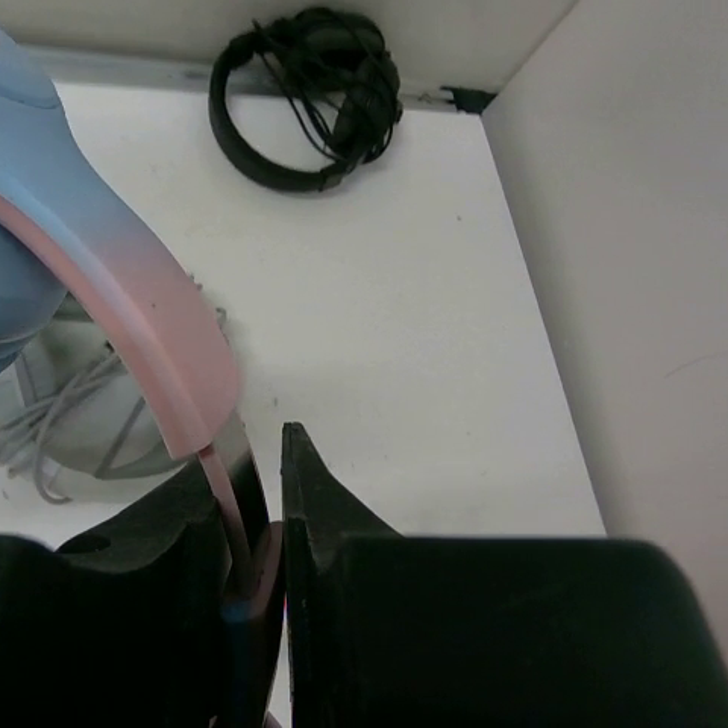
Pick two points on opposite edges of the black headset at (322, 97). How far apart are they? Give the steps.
Physical size ≈ 17.4 cm
Edges: (213, 127), (397, 77)
Apparent size = √((397 - 213)² + (127 - 77)²) = 191 px
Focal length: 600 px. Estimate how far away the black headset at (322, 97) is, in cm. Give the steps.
Distance = focal length · physical size / apparent size = 600 · 17.4 / 191 = 54.7 cm
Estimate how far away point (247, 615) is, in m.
0.097
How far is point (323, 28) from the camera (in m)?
0.521
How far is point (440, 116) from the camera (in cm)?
63.4
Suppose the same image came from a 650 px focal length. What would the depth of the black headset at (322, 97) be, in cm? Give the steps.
Distance = focal length · physical size / apparent size = 650 · 17.4 / 191 = 59.2 cm
